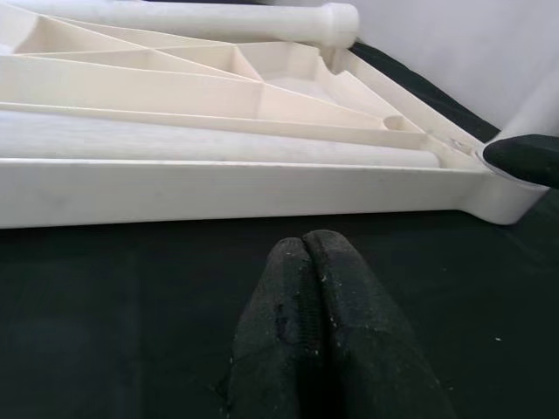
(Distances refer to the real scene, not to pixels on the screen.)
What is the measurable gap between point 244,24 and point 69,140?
0.30 m

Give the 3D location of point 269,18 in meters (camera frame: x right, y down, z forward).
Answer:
(-0.016, -0.222, 0.416)

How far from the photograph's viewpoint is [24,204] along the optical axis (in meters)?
0.16

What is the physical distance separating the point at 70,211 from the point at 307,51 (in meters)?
0.35

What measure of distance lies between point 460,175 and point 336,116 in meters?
0.10

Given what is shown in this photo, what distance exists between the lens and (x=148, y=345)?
14.3 cm

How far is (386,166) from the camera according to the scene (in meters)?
0.22

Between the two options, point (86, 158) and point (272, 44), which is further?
point (272, 44)

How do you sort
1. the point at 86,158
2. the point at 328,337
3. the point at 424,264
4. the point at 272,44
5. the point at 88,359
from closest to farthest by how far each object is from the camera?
the point at 328,337, the point at 88,359, the point at 86,158, the point at 424,264, the point at 272,44

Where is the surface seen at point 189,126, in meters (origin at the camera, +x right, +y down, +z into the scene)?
(-0.056, -0.051, 0.217)

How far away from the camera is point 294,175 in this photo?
0.20 m

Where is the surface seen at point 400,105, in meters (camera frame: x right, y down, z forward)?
(0.113, -0.101, 0.348)

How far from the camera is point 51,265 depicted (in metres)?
0.16

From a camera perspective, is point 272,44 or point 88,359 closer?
point 88,359

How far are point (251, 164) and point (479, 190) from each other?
17.1cm

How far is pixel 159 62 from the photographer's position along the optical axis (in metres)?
0.29

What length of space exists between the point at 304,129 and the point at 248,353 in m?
0.20

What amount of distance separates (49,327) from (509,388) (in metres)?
0.20

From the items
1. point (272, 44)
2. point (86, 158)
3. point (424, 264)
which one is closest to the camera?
point (86, 158)

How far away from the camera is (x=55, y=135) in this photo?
16.6cm

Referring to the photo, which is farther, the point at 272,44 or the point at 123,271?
the point at 272,44

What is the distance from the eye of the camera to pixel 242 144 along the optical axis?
0.21 metres

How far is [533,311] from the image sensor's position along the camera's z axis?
209 millimetres
